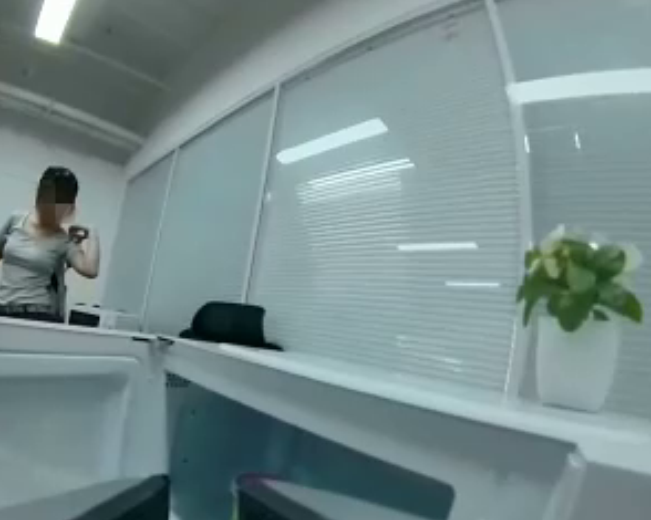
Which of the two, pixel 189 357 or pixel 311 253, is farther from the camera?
pixel 311 253

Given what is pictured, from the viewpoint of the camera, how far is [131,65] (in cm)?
282.3

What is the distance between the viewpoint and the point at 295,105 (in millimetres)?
1668

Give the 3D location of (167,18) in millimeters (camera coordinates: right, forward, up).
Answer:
(-1195, 2426, 2180)

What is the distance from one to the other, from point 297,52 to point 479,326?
164.6 centimetres

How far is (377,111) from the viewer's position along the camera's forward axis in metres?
1.355

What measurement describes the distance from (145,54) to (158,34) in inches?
11.52

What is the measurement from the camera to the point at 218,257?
1713 mm

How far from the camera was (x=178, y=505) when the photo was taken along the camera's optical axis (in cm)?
29.7

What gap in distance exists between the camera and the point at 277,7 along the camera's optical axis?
6.646 feet

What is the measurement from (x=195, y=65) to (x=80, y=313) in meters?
2.274

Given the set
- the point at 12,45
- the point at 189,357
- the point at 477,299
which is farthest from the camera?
the point at 12,45

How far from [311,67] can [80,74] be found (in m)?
2.628

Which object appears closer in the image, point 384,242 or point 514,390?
point 514,390

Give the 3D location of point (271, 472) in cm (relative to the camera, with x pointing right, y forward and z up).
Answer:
(-6.3, 42.9, -31.2)

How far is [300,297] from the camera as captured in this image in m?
1.325

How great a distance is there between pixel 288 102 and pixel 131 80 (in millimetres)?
2245

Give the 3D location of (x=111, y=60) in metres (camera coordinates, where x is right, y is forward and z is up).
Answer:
(-1.633, 2.250, 1.774)

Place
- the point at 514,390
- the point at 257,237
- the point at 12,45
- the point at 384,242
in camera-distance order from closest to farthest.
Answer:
the point at 514,390
the point at 384,242
the point at 257,237
the point at 12,45

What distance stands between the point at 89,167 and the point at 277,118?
2.342 m

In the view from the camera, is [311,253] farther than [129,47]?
No

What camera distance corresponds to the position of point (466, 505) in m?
0.126

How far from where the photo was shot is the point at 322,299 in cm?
126.1
